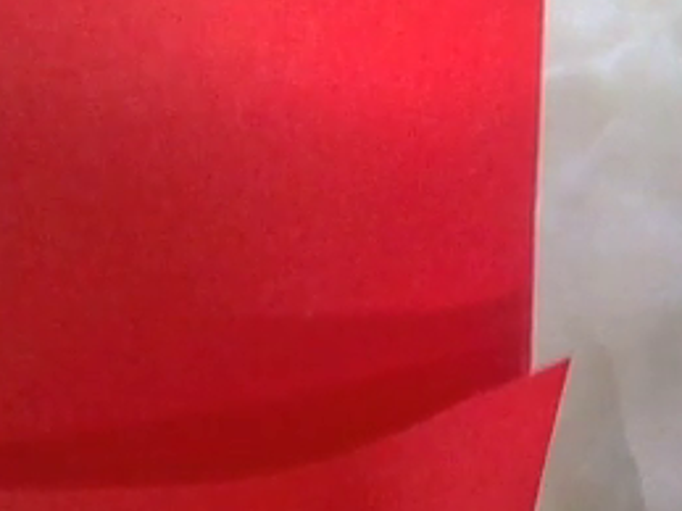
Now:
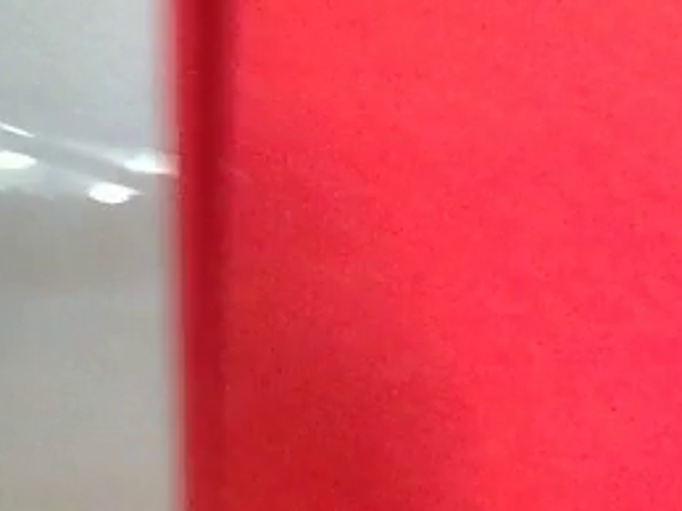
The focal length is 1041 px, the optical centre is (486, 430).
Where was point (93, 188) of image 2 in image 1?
out of view
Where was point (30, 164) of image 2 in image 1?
out of view
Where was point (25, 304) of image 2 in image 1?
out of view
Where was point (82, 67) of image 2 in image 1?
out of view
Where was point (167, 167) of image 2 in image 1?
out of view
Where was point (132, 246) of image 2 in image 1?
out of view
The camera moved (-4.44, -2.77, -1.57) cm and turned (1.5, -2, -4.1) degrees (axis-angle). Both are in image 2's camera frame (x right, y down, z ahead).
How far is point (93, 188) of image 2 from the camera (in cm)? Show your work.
In image 1: out of view, so can't triangulate
Estimated depth ≈ 6.0 cm
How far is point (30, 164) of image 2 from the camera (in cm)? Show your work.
In image 1: out of view, so can't triangulate
Estimated depth ≈ 5.8 cm
